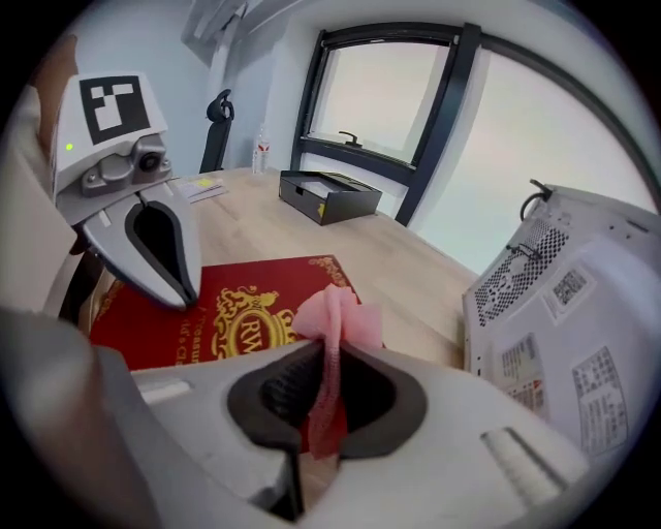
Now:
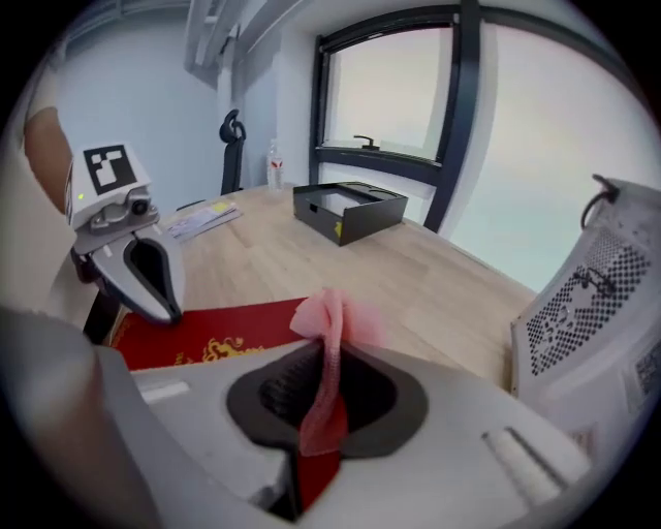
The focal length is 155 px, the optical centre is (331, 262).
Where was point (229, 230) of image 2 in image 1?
[216, 204]
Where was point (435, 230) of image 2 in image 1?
[404, 224]
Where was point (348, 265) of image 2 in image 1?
[328, 240]
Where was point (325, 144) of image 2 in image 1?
[311, 135]
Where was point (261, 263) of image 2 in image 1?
[250, 234]
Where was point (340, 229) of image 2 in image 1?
[322, 211]
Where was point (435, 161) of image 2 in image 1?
[410, 164]
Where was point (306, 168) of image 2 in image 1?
[289, 156]
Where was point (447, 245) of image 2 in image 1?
[412, 236]
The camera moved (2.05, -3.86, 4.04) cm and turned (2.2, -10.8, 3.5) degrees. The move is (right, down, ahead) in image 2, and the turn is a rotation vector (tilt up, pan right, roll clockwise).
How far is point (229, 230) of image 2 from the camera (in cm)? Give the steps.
Same point in image 1: (216, 204)
Lens distortion: too large to triangulate
Depth by eye ≈ 35.9 cm
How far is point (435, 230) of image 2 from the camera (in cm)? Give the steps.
Same point in image 1: (404, 224)
Lens distortion: too large to triangulate
Depth by eye ≈ 64.6 cm
